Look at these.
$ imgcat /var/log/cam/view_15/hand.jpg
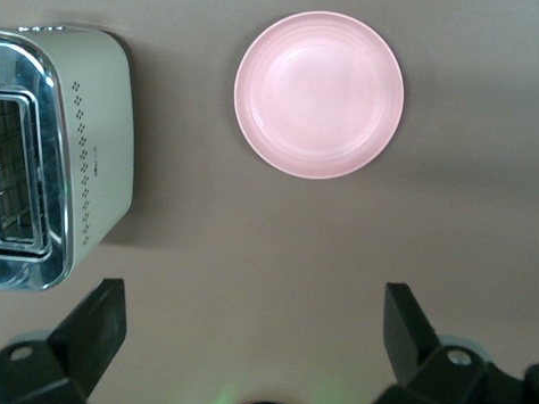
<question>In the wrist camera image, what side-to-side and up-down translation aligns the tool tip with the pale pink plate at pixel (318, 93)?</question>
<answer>2.1 inches right, 3.4 inches up.</answer>
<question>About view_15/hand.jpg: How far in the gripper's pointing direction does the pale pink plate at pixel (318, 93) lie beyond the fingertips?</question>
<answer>15.2 inches.</answer>
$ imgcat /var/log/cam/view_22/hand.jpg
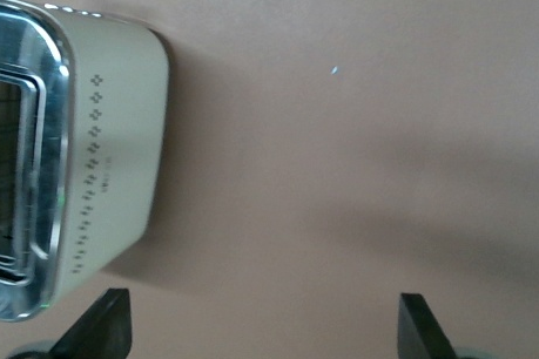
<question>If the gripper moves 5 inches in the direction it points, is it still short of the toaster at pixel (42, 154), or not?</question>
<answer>Yes.</answer>
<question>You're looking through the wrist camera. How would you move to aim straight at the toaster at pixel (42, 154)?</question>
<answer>6.7 inches left, 1.7 inches up.</answer>
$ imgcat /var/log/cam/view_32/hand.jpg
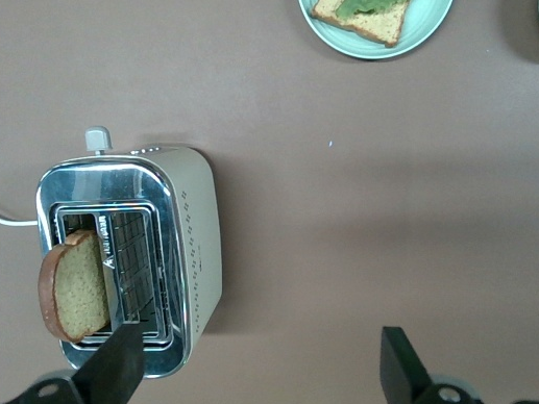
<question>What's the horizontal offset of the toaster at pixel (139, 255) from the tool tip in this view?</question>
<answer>6.0 inches left.</answer>
